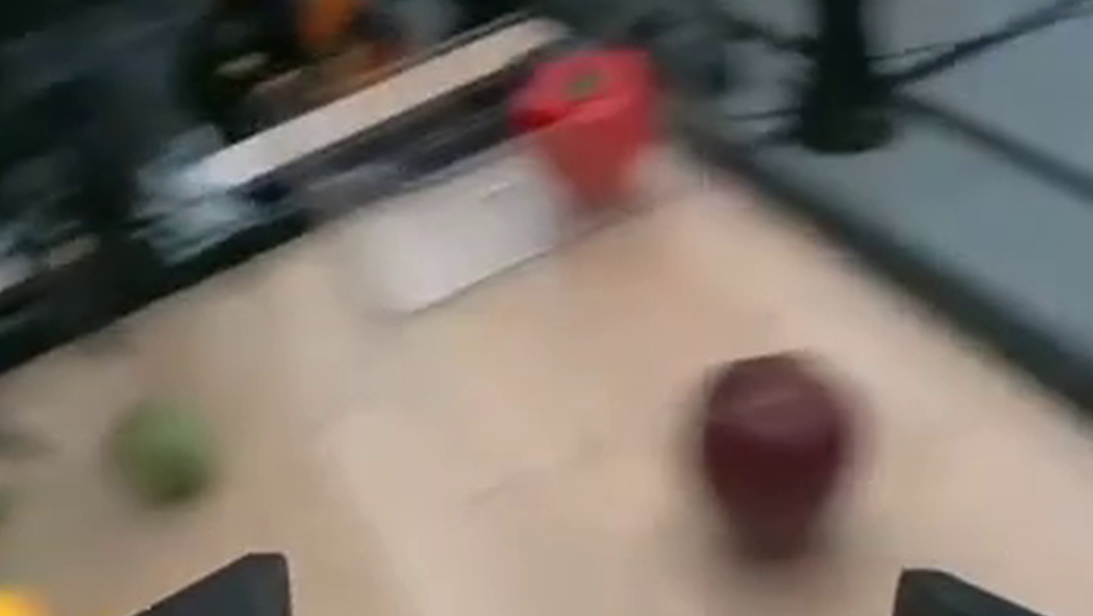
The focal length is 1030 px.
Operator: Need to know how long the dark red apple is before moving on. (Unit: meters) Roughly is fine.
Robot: At full length, the dark red apple measures close to 0.08 meters.
